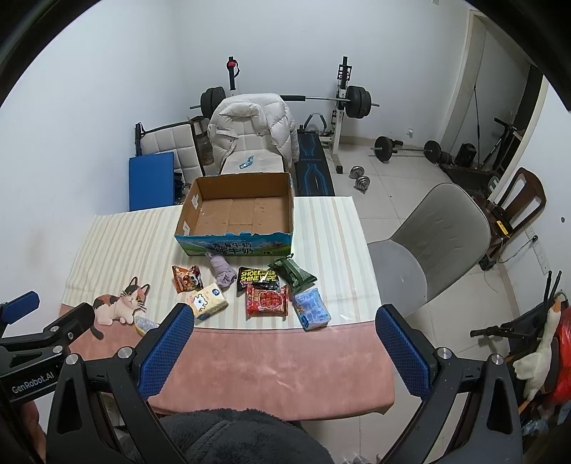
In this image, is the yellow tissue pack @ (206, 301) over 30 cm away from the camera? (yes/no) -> Yes.
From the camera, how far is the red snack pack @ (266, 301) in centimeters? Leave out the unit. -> 54.7
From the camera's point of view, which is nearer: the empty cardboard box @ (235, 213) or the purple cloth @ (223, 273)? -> purple cloth
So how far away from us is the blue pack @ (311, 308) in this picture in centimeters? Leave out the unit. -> 52.4
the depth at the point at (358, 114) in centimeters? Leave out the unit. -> 158.2
